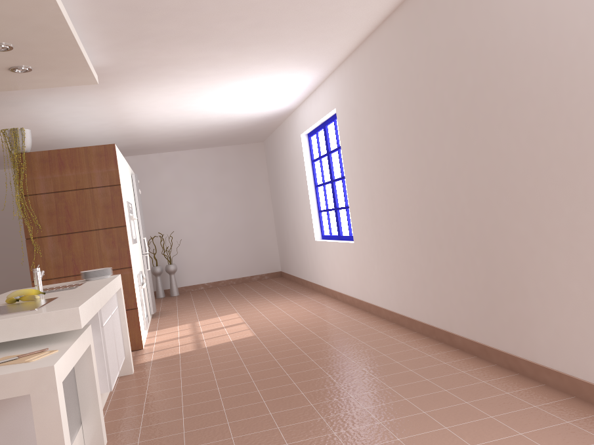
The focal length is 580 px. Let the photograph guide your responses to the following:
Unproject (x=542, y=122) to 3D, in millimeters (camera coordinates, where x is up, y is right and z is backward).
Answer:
(490, 1205, -2820)

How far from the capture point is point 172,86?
574 centimetres

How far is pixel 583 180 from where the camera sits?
8.51 ft

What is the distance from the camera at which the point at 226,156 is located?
1056cm

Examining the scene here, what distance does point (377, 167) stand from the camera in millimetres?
5123

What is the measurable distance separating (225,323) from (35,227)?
7.22ft

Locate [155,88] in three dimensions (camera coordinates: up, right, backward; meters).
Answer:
(1.31, -1.38, -5.70)

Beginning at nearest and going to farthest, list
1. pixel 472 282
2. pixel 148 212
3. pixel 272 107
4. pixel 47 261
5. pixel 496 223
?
pixel 496 223 < pixel 472 282 < pixel 47 261 < pixel 272 107 < pixel 148 212

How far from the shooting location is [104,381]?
12.0 feet

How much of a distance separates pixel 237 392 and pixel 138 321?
7.27ft

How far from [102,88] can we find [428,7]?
315cm

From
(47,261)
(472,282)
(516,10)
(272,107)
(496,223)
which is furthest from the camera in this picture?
(272,107)

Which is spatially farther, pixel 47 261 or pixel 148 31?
pixel 47 261

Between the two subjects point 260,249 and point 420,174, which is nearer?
point 420,174

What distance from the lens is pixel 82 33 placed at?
3.96 m

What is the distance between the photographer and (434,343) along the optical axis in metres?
4.28

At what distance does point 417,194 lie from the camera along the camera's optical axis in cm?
437

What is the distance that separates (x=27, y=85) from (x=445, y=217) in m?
3.32

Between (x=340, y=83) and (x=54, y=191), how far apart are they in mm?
2940

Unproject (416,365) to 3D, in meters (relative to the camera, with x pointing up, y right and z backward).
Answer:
(-0.93, 0.78, -3.79)

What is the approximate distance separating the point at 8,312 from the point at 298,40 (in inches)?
121

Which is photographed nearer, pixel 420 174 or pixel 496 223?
pixel 496 223

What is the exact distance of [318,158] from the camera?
293 inches
